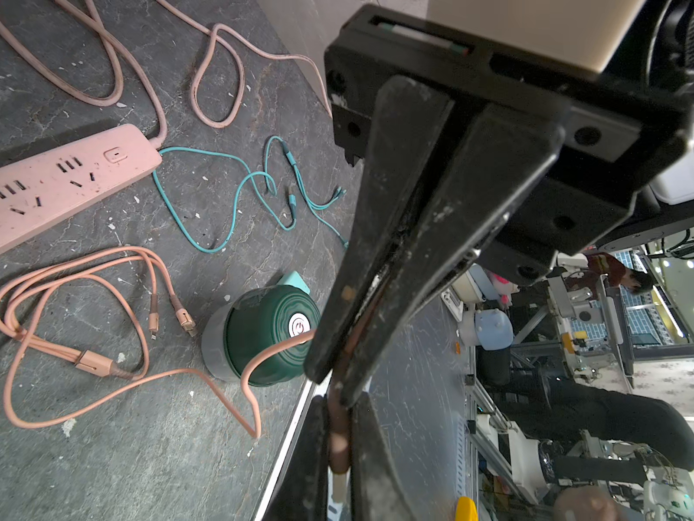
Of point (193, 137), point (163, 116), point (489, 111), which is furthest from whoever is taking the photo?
point (193, 137)

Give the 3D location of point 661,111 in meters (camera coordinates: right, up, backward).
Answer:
(0.073, 0.033, -0.068)

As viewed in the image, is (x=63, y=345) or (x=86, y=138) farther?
(x=86, y=138)

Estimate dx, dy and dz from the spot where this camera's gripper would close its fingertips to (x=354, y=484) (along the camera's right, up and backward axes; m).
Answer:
(0.004, -0.001, 0.029)

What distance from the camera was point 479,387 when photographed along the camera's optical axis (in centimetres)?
84.1

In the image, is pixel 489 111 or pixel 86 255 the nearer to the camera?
pixel 489 111

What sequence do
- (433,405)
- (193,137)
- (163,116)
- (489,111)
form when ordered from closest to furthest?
(489,111), (163,116), (193,137), (433,405)

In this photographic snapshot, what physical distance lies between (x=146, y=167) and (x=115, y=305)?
126 millimetres

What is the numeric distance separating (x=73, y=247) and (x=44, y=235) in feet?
0.066

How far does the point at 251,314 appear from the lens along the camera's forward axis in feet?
0.838

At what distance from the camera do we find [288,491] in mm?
63

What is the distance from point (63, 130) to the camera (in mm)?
257

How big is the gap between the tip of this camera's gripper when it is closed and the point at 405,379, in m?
0.540

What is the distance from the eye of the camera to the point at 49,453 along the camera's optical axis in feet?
0.683

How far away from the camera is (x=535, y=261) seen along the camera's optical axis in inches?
4.30

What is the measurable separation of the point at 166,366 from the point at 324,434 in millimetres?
262

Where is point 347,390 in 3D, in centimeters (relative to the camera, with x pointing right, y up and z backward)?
(0.0, -3.3, -8.1)

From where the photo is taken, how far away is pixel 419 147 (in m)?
0.070

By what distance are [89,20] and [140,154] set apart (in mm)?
150

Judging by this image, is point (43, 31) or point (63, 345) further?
point (43, 31)

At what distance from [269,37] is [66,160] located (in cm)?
45.7

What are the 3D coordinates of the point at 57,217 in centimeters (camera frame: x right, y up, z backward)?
(-22.8, 3.2, -22.2)

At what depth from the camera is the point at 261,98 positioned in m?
0.477

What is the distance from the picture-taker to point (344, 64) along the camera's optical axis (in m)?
0.084

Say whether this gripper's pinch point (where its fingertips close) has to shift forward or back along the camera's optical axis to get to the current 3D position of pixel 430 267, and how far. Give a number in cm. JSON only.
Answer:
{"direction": "back", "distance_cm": 2.5}

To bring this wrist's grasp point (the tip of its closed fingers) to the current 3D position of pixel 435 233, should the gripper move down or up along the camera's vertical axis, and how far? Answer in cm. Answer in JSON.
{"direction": "up", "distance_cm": 5.3}

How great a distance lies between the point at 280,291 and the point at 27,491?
0.684 feet
